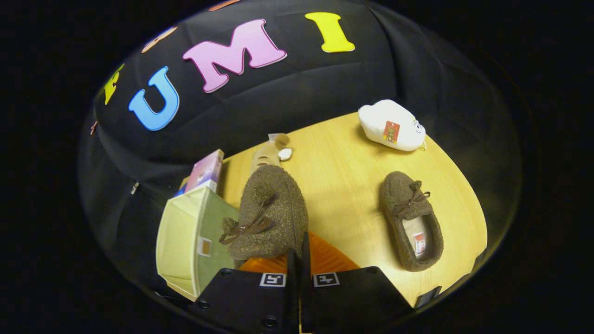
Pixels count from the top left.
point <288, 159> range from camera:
0.50 m
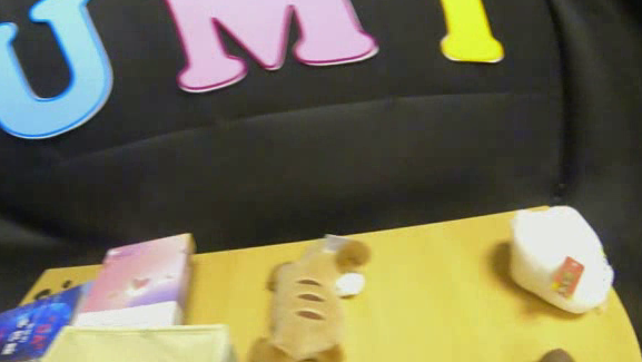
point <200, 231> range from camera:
0.73 m
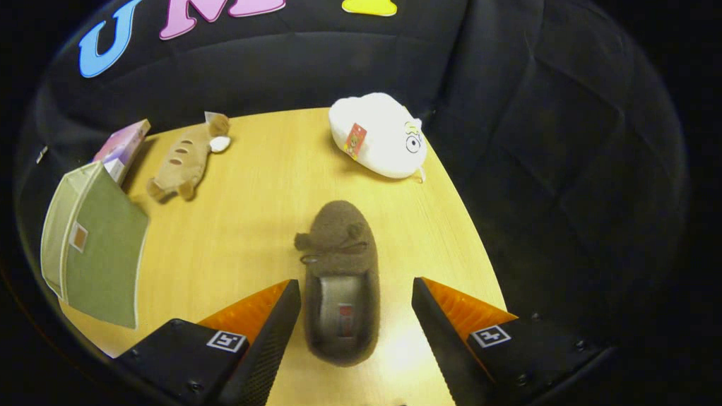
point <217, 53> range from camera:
0.40 m
